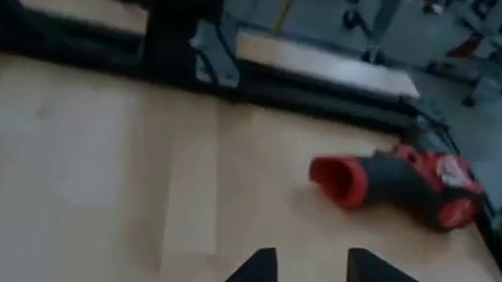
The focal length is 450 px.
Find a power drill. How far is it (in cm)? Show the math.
Location: (397, 182)
Edge pixels: (311, 162), (482, 200)
Size in pixels = √((482 - 311)² + (200 - 162)²) = 175 px
True size ≈ 17.5 cm
Depth = focal length · true size / size in pixels = 450 · 17.5 / 175 = 45.0 cm
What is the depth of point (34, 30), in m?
0.454
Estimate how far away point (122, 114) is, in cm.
44.5
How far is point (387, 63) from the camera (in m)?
2.748
